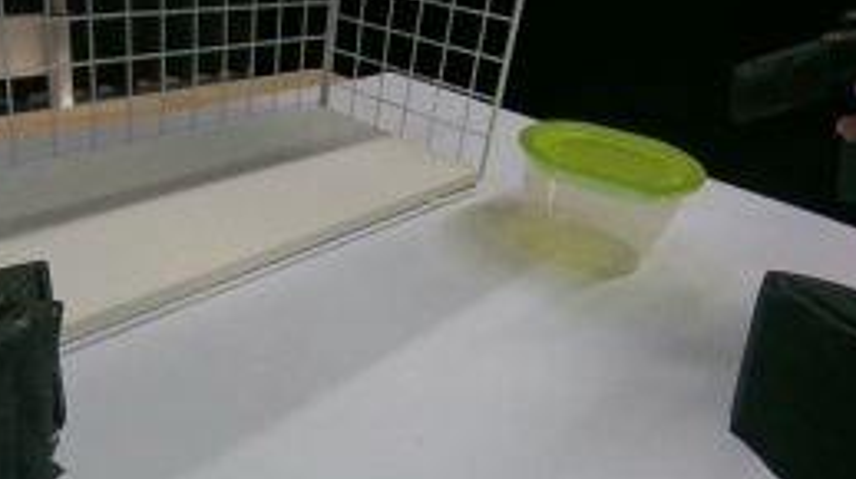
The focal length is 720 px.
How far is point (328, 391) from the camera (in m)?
0.29
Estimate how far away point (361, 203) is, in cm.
42.8
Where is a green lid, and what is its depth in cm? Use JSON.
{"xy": [636, 163], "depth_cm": 43.0}
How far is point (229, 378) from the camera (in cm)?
29.3
